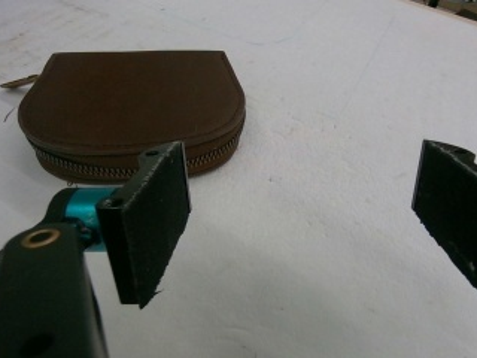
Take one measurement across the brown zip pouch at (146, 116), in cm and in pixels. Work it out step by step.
Physical size ~ 10.1 cm
Endpoints: (18, 119), (243, 115)
Apparent size = sqrt((243 - 18)**2 + (119 - 115)**2) = 225 px
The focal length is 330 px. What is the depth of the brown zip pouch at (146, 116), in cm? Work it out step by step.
Distance = focal length * physical size / apparent size = 330 * 10.1 / 225 = 14.8 cm
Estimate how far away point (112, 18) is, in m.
0.27
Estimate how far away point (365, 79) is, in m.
0.25
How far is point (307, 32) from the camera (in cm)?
29.3
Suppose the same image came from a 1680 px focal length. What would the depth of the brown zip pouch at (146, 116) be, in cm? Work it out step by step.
Distance = focal length * physical size / apparent size = 1680 * 10.1 / 225 = 75.4 cm
